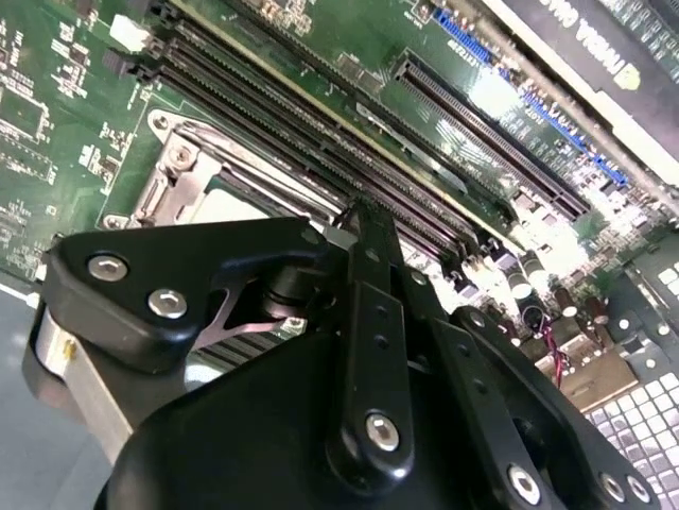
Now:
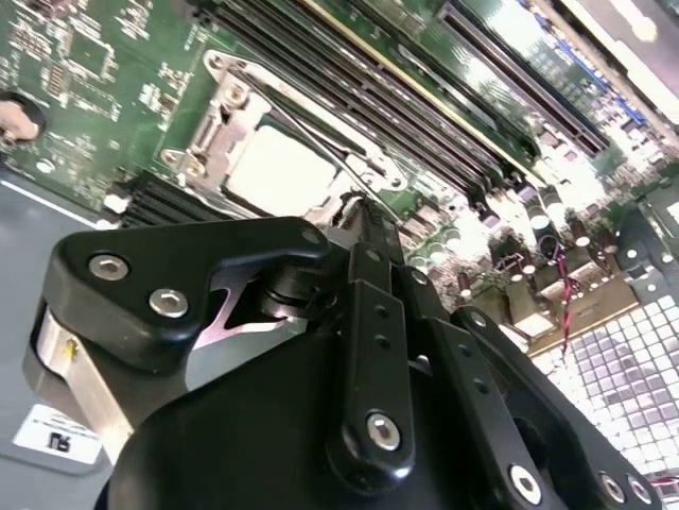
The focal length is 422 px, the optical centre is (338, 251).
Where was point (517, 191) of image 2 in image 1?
[494, 259]
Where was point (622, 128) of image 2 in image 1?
[601, 190]
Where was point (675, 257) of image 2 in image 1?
[672, 328]
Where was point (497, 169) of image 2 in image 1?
[471, 234]
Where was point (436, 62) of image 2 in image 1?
[398, 121]
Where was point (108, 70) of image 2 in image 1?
[43, 130]
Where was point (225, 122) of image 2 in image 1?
[172, 185]
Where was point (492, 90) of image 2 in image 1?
[461, 151]
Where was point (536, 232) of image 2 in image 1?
[518, 301]
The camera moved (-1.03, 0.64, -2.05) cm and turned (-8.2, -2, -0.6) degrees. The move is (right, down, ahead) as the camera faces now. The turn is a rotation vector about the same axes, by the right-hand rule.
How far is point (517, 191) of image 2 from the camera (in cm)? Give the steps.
Match in image 1: (494, 259)
Lens distortion: small
Corrected for the turn = (494, 259) rotated by (8.2, 2, 0.6) degrees = (512, 200)
Shift in y = 200 - 191 = 9 px, too small to triangulate
Depth ≈ 18.0 cm
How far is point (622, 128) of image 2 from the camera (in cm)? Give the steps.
Match in image 1: (601, 190)
Lens distortion: small
Corrected for the turn = (601, 190) rotated by (8.2, 2, 0.6) degrees = (632, 127)
Shift in x = 632 - 622 = 10 px
Pixels from centre = 632 - 338 = 294 px
Depth = (focal length · move right - pixels from centre · move ahead) / shift = (422 · (-1.03) - 294 · (-2.05)) / 10 = (-434.66 - (-602.7)) / 10 = 168.04 / 10 = 16.8 cm
